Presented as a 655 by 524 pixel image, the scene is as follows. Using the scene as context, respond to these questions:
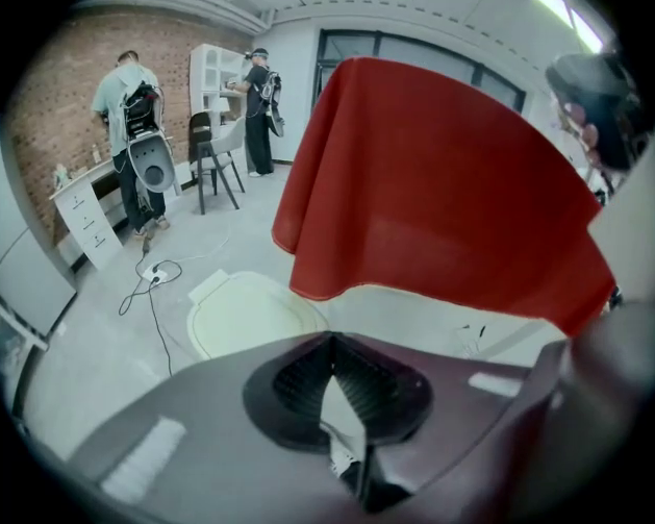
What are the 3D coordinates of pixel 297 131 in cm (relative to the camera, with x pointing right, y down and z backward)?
(-53.6, -223.2, -218.8)

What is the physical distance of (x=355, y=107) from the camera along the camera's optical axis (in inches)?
4.79

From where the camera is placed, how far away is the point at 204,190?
1621 millimetres

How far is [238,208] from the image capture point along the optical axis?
52.16 inches

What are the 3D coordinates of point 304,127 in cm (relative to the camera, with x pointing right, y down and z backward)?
(-40.3, -226.2, -212.5)

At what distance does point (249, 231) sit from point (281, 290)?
94.9 cm

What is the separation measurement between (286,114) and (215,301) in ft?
10.225

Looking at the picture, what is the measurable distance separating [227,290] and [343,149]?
1.155 ft

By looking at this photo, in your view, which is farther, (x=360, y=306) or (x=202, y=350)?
(x=360, y=306)

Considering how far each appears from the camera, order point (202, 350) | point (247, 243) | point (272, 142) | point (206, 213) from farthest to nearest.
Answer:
point (272, 142) > point (206, 213) > point (247, 243) > point (202, 350)

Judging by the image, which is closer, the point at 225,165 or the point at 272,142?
the point at 225,165

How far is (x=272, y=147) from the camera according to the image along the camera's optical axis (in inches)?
95.75

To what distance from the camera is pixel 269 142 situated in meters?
1.767

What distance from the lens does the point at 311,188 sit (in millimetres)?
189

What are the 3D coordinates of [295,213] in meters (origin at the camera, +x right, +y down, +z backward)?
(-0.046, -0.069, -0.214)

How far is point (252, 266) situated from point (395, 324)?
829 millimetres

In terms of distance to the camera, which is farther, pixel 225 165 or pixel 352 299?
pixel 225 165

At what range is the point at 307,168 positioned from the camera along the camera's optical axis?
6.89 inches

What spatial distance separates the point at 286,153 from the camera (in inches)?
97.99

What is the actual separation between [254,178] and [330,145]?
7.688ft

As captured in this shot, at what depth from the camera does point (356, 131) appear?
136 mm

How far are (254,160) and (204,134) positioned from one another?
75.3 centimetres

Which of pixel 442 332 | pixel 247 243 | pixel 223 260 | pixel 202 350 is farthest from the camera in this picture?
pixel 247 243
